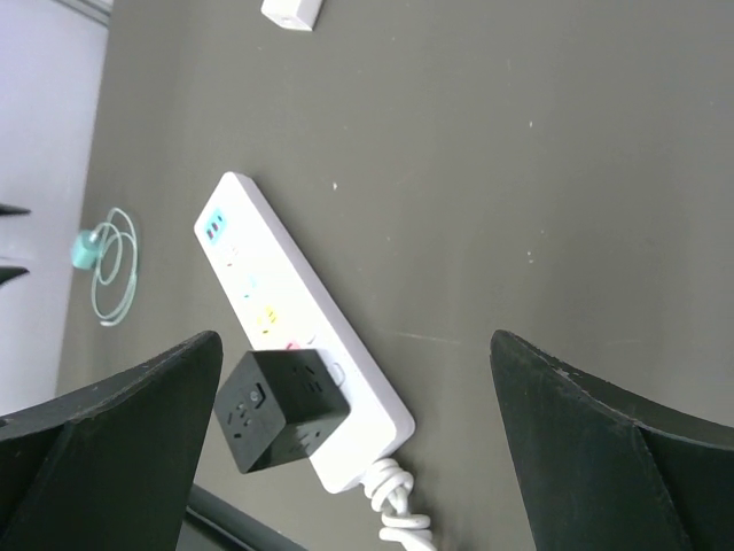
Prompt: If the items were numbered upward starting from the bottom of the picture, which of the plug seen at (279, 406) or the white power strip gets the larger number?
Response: The white power strip.

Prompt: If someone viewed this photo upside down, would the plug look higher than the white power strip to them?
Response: Yes.

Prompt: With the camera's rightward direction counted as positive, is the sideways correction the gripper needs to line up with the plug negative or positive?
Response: Negative.

